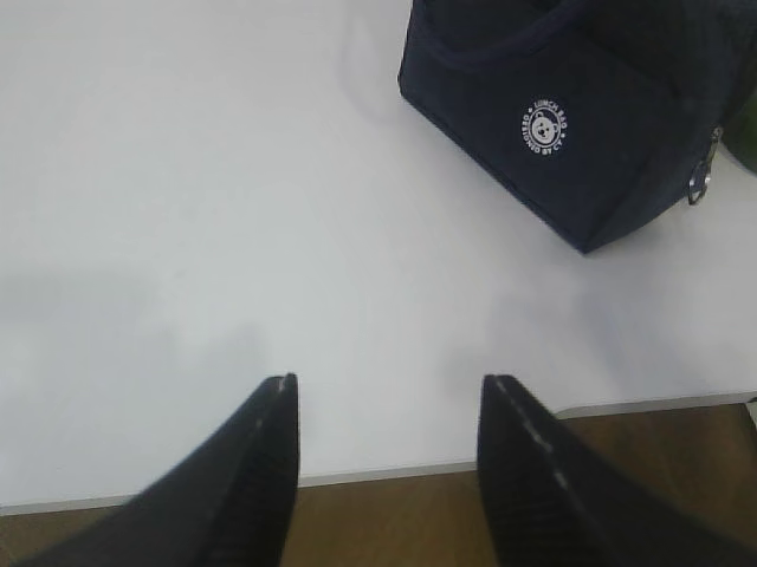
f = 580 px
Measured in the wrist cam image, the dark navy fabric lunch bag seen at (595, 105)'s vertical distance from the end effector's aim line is 0.04 m up.
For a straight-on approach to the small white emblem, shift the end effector 0.09 m right and 0.03 m up.
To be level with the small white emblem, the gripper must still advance 0.24 m.
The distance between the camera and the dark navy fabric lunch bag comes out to 0.31 m.
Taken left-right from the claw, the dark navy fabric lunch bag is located 0.11 m right.
